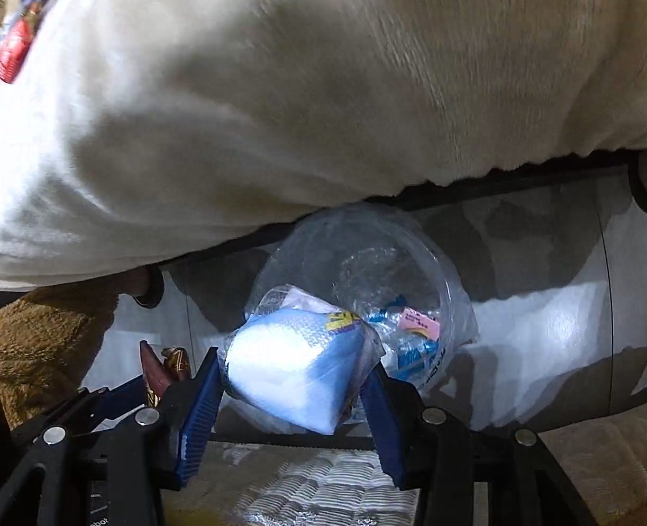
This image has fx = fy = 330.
the point at [142, 297]/the point at [556, 175] closer to camera = point at [556, 175]
point-to-point distance the point at [429, 398]–the point at [556, 175] (centimetres) = 38
Euclidean the point at [142, 297]–the point at [455, 127] (centimetres) = 61
the point at [153, 88] depth (centimetres) = 7
